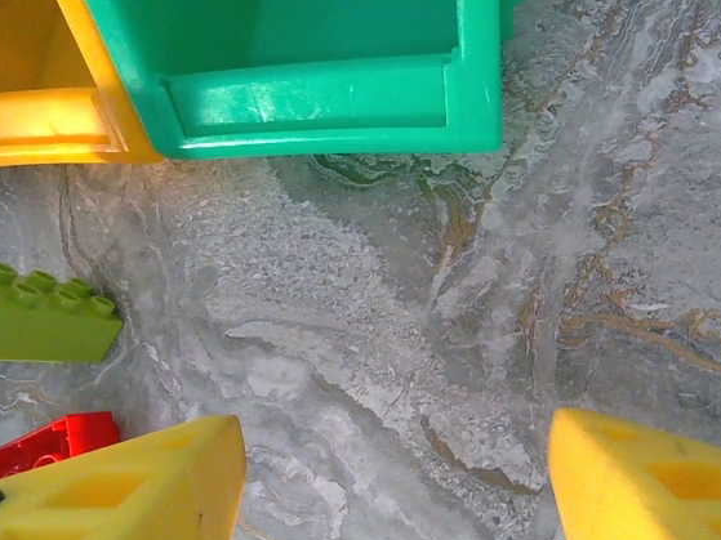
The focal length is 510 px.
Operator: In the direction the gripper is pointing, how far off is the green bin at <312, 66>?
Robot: 0.088 meters from the fingertips.
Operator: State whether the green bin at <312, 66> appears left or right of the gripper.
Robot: The answer is left.
